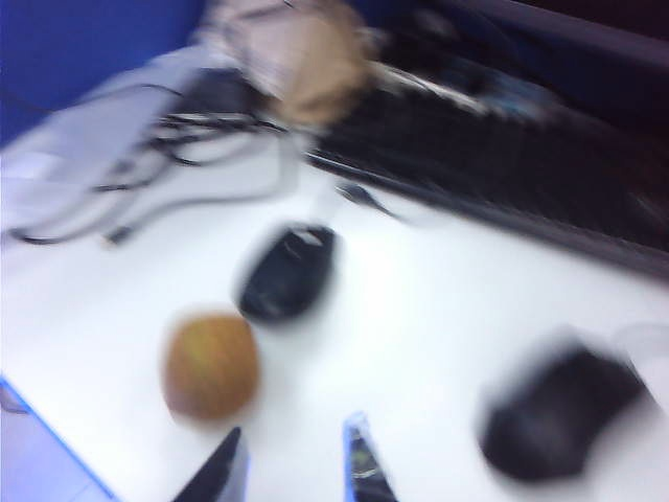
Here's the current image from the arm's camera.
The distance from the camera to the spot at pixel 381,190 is 446 mm.
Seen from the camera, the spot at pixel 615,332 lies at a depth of 342 mm.
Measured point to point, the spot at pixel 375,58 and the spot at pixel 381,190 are 182 mm apart.
